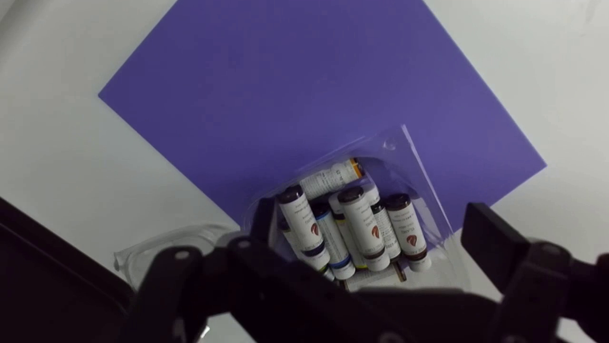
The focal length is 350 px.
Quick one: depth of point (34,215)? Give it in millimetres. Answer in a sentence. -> Point (34,215) has a depth from the camera of 353 mm.
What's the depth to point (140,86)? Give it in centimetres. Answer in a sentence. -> Point (140,86) sits 30.8 cm from the camera.
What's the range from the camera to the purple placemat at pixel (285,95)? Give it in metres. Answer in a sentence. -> The distance between the lens and the purple placemat at pixel (285,95) is 0.307 m.
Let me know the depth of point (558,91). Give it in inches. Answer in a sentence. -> The estimated depth of point (558,91) from the camera is 11.8 in.
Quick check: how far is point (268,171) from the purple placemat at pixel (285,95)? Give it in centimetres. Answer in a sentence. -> The distance from point (268,171) to the purple placemat at pixel (285,95) is 7.3 cm.
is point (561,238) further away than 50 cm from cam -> no
